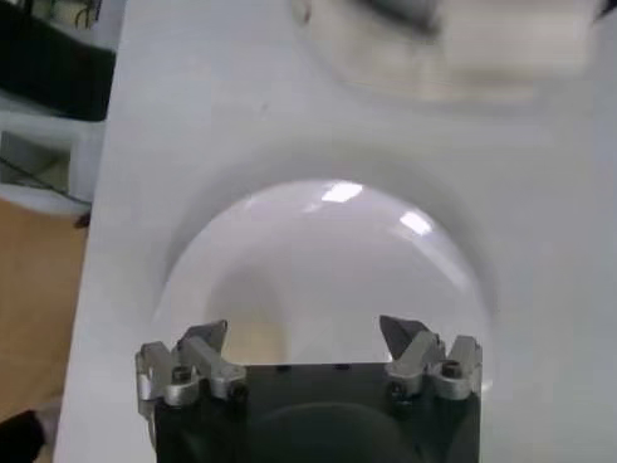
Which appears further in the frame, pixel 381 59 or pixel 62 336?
pixel 62 336

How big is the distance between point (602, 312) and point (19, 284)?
1357 mm

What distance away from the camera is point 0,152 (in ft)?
3.03

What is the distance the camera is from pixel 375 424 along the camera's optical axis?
128 millimetres

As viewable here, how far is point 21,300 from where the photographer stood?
1.16m

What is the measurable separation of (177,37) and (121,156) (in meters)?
0.14

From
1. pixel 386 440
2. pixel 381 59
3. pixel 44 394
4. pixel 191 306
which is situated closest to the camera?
pixel 386 440

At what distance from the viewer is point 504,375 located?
40.5cm

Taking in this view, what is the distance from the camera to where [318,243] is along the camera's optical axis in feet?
1.31

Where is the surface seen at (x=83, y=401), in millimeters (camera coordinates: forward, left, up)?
(397, 223, -169)

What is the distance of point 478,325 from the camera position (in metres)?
0.39

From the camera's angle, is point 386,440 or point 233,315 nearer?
point 386,440

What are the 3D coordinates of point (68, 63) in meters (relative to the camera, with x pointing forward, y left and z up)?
(0.854, 0.506, 0.353)

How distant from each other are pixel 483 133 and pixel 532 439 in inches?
11.91

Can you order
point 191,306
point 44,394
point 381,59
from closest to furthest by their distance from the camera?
point 381,59 → point 191,306 → point 44,394

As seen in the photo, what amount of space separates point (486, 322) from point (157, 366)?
1.049ft

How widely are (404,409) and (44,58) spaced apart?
966 millimetres

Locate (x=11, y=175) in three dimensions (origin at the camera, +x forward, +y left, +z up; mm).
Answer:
(947, 700, 132)

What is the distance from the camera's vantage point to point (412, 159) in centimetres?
41.8

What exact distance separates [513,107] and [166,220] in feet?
1.20

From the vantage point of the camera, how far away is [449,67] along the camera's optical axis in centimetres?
23.0

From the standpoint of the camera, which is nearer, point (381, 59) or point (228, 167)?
point (381, 59)

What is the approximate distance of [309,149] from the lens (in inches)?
16.41
